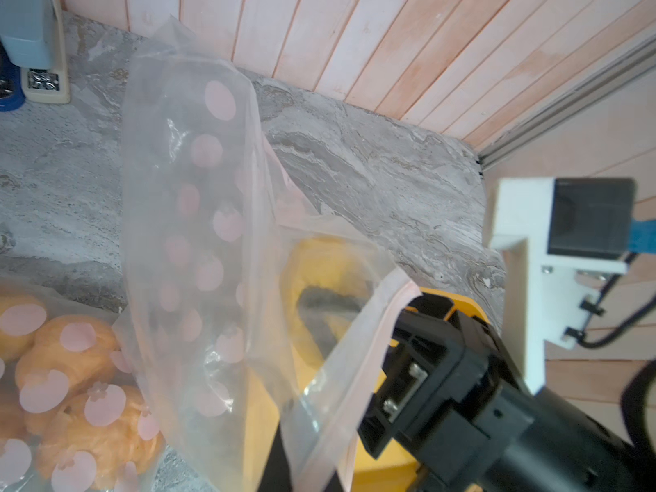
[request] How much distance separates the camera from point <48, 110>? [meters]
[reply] about 0.28 m
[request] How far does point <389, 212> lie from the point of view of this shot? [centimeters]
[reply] about 48 cm
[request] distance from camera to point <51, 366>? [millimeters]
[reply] about 174 mm
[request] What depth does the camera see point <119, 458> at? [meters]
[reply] about 0.18 m
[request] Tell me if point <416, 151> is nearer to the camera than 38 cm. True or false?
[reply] false
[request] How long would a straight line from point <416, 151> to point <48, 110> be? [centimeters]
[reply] about 56 cm
